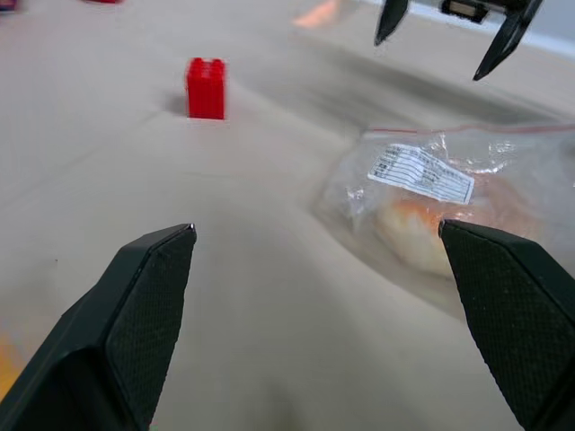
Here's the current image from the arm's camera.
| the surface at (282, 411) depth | 14 centimetres |
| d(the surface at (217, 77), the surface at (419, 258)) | 19 centimetres |
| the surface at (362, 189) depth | 23 centimetres |
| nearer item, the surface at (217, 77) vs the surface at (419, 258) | the surface at (419, 258) |
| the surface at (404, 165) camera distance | 21 centimetres |
